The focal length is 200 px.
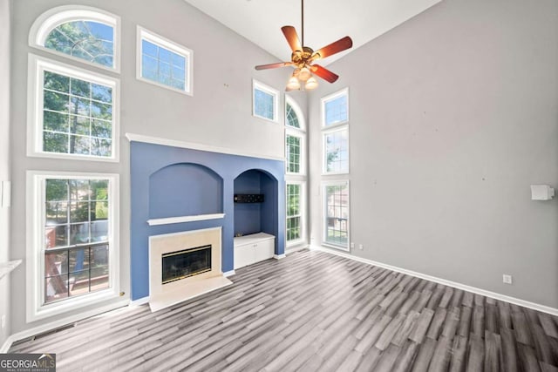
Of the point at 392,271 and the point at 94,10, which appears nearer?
the point at 94,10

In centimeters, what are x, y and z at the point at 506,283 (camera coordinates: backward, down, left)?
(-327, 160, -374)

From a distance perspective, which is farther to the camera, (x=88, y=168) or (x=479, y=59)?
(x=479, y=59)

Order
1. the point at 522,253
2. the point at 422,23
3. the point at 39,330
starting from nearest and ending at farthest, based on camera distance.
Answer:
the point at 39,330 < the point at 522,253 < the point at 422,23

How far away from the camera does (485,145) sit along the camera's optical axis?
11.3ft

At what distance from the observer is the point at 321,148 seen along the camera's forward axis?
6.00 m

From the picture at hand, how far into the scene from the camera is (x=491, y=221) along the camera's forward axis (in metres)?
3.40

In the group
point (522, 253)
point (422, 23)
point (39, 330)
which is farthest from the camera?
point (422, 23)

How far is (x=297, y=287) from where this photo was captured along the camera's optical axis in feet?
12.2

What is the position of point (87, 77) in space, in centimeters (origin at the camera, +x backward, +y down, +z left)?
(-299, -163, 287)

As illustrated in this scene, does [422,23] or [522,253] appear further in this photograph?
[422,23]

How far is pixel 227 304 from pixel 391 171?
4.30m

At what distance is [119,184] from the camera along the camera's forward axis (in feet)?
10.3

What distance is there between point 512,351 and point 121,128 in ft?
19.4

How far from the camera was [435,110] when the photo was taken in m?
3.95

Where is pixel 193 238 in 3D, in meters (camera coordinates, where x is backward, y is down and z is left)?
(-3.87, 1.01, 1.67)

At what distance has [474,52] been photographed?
3.52 meters

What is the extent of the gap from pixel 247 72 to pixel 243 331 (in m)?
5.21

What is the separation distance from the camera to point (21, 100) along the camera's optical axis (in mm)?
2514

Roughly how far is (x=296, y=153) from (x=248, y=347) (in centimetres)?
496

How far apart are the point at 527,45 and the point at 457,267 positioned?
380cm

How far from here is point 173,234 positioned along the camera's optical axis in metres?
3.61

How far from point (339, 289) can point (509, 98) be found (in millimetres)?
4248
